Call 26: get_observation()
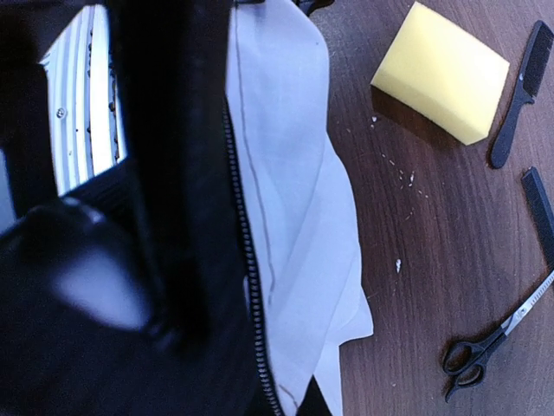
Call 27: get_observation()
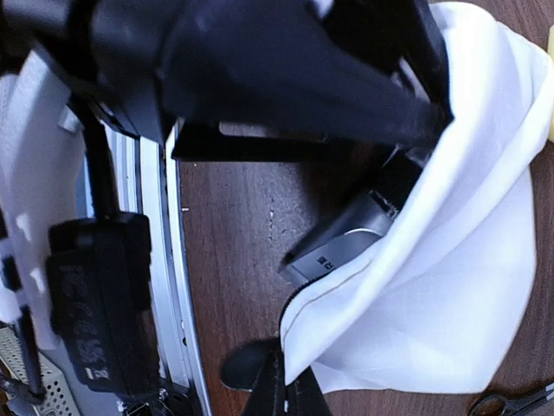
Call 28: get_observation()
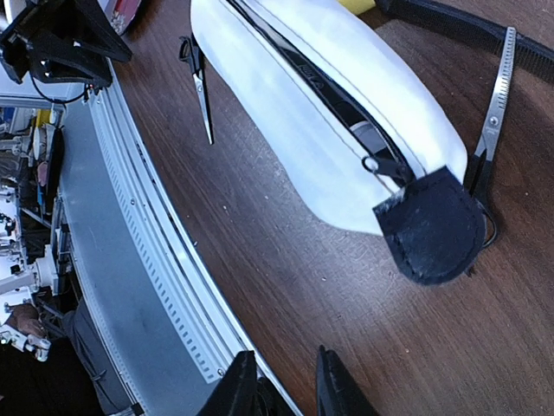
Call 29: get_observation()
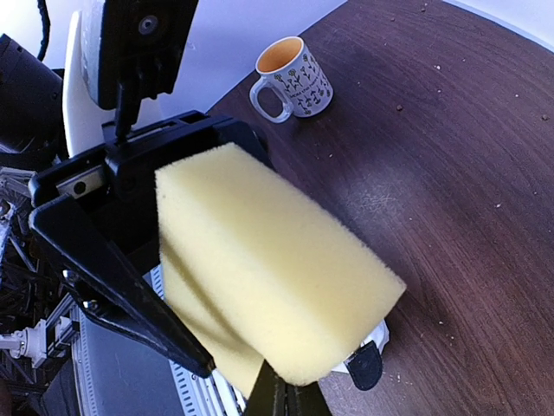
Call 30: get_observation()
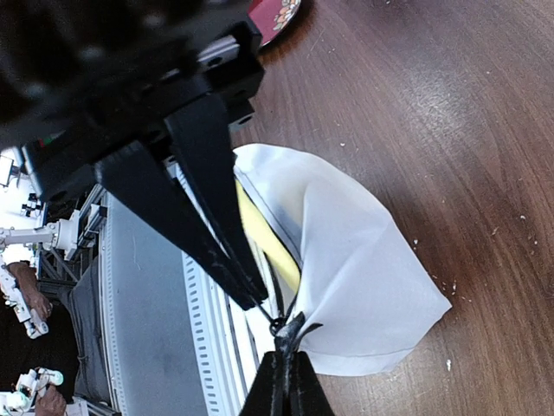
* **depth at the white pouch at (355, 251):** 11.3 cm.
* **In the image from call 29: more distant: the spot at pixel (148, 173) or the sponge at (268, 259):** The spot at pixel (148, 173).
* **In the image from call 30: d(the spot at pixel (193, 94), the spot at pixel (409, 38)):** 27.6 cm.
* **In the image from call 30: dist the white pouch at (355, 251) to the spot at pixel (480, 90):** 20.8 cm.
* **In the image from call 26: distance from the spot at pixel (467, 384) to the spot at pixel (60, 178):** 40.5 cm.
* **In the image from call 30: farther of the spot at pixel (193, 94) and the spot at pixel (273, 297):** The spot at pixel (273, 297).
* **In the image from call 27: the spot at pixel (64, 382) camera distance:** 34.2 cm.
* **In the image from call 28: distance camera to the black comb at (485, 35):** 14.0 cm.
